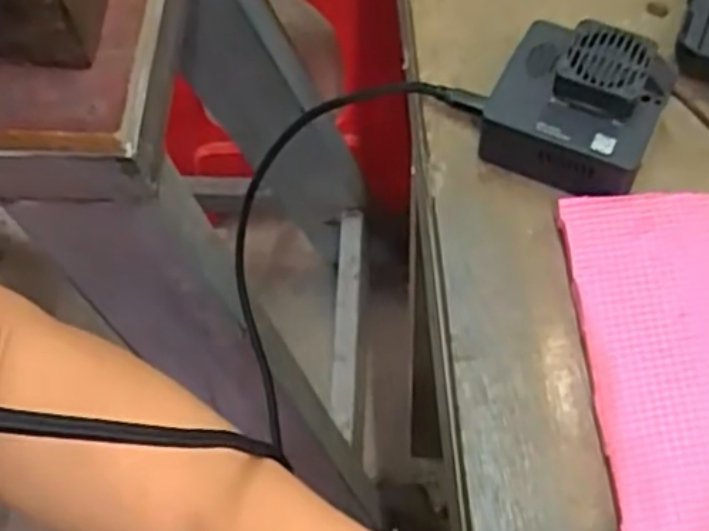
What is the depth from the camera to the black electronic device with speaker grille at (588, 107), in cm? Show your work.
Edge pixels: (605, 23), (545, 185)
Real span across the line of sight ≈ 8.4 cm
Span in the image = sqrt((605 - 545)^2 + (185 - 23)^2) = 173 px
Focal length ≈ 840 px
Distance = focal length * real span / span in the image = 840 * 8.4 / 173 = 40.8 cm
